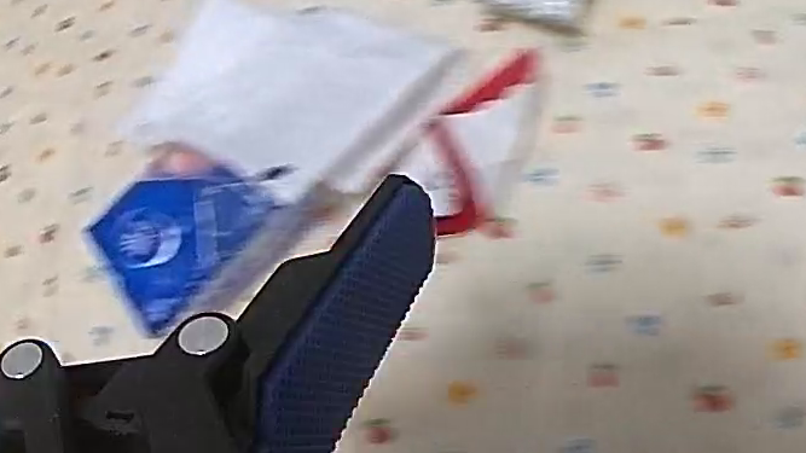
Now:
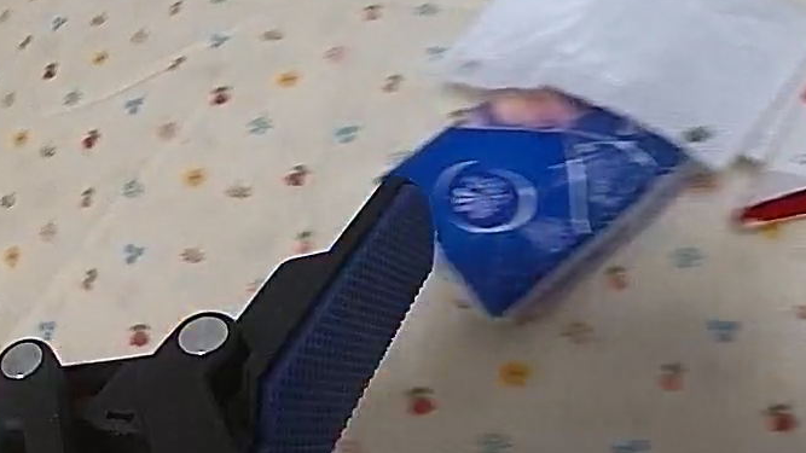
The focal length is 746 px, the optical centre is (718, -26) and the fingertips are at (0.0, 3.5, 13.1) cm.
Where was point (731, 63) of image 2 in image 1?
[333, 103]
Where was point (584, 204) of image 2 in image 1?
[211, 239]
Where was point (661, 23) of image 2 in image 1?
[284, 73]
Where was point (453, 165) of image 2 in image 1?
[127, 213]
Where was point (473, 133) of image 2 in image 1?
[147, 185]
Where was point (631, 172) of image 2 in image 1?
[243, 209]
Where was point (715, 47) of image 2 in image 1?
[324, 90]
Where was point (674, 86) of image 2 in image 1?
[274, 130]
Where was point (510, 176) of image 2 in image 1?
[164, 219]
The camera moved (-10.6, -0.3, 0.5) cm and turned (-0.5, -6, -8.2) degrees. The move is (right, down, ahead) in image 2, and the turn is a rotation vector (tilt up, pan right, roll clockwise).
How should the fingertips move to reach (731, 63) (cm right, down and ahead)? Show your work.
Match in image 1: (333, 103)
Lens distortion: too large to triangulate
Depth ≈ 21.6 cm
Right of the camera = (x - centre x) * depth / focal length = (731 - 718) * 21.6 / 746 = 0.4 cm
Down from the camera = (y - centre y) * depth / focal length = (63 - (-26)) * 21.6 / 746 = 2.6 cm
Offset = (right, down, depth) - fingertips = (0.4, 2.6, 21.6) - (0.0, 3.5, 13.1) = (0.4, -0.9, 8.5) cm
Between the fingers? no
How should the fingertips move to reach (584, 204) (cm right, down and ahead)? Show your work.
Match in image 1: (211, 239)
Lens distortion: too large to triangulate
Depth ≈ 18.1 cm
Right of the camera ≈ -3.4 cm
Down from the camera ≈ 5.9 cm
Offset = (right, down, depth) - fingertips = (-3.4, 5.9, 18.1) - (0.0, 3.5, 13.1) = (-3.4, 2.4, 5.0) cm
Between the fingers? no
